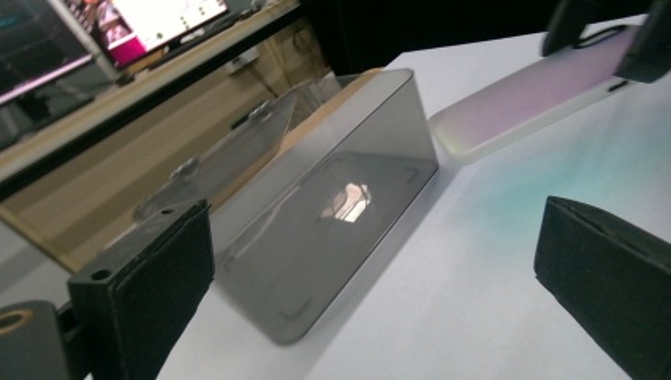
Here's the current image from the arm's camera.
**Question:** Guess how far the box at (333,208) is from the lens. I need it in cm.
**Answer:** ~24.2 cm

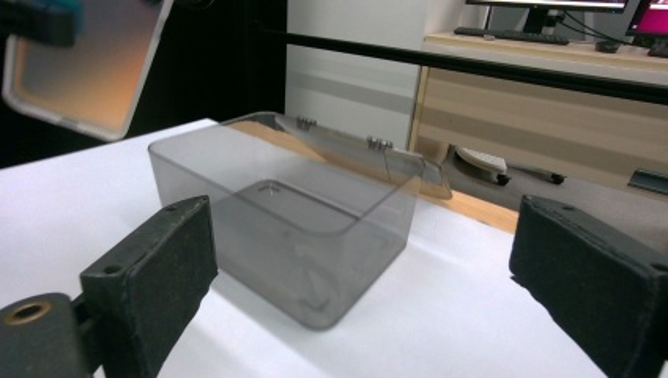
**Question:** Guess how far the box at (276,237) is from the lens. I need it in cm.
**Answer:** ~24.9 cm

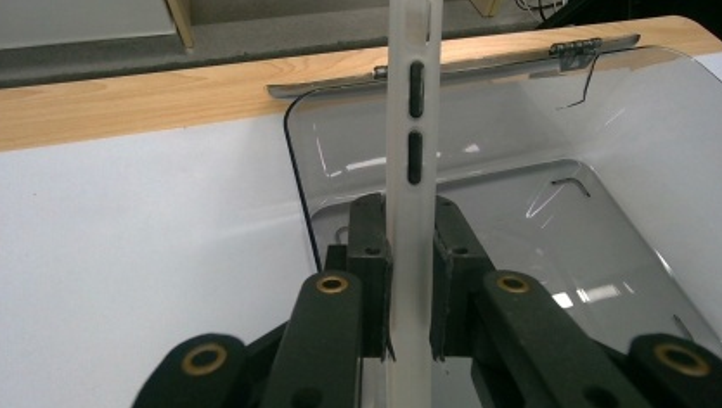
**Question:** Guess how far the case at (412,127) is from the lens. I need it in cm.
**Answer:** ~8.5 cm

